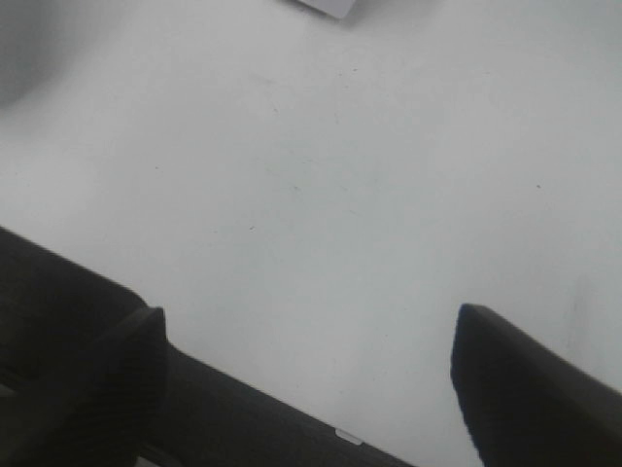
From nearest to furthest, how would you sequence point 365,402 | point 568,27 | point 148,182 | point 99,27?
1. point 365,402
2. point 148,182
3. point 99,27
4. point 568,27

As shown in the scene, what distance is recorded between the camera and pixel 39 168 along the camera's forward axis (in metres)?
0.417

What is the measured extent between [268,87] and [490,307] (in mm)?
284

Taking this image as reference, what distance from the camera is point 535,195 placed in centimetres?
45.6

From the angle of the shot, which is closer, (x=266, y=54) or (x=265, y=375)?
(x=265, y=375)

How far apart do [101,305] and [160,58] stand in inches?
9.28

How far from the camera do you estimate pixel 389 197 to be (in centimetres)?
43.9

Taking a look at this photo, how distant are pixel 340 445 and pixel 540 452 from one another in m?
0.314

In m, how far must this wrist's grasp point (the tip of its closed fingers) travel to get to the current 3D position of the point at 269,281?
0.284

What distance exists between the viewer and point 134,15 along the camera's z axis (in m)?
0.480

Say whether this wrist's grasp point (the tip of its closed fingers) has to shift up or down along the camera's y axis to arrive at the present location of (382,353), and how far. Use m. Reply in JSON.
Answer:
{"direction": "down", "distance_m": 0.080}

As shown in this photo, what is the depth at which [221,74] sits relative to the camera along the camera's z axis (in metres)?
0.467

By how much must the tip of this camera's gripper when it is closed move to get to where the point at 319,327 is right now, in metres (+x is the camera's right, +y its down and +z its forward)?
(0.006, 0.060, 0.271)

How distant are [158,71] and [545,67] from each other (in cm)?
39.2

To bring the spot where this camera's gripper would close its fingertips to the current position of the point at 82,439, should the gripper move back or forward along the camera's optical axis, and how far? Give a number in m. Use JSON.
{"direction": "back", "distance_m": 0.044}

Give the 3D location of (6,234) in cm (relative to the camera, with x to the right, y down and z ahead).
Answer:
(-24.7, 1.7, 39.7)

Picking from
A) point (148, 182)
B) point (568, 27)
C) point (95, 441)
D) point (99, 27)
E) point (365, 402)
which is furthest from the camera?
point (568, 27)

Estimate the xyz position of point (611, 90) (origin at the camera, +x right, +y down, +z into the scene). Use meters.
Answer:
(0.313, -0.128, 0.511)

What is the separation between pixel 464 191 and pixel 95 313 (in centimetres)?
33.2

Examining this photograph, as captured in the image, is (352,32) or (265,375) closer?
(265,375)

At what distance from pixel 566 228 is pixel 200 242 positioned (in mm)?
328

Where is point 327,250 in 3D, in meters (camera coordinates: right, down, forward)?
(0.013, 0.031, 0.415)

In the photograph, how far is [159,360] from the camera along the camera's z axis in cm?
11.2

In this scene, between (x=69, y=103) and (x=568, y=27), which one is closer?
(x=69, y=103)

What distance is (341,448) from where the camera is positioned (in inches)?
14.38

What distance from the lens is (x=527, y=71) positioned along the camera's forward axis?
506 millimetres

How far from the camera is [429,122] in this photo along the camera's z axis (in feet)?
1.548
